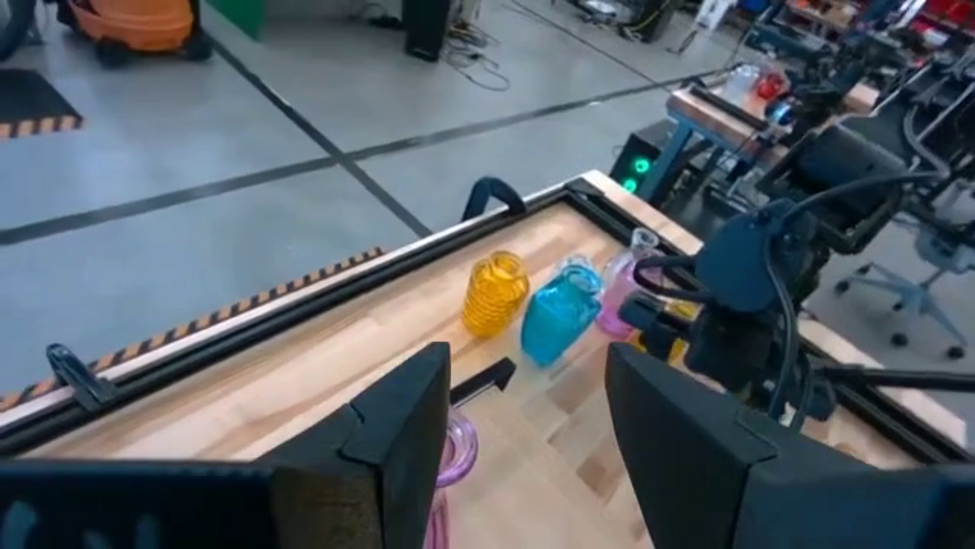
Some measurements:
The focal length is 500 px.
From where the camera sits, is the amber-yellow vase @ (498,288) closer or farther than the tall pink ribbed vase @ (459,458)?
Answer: Farther
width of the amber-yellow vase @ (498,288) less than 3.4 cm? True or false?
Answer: False
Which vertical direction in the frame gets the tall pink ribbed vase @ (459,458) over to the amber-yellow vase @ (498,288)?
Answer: Up
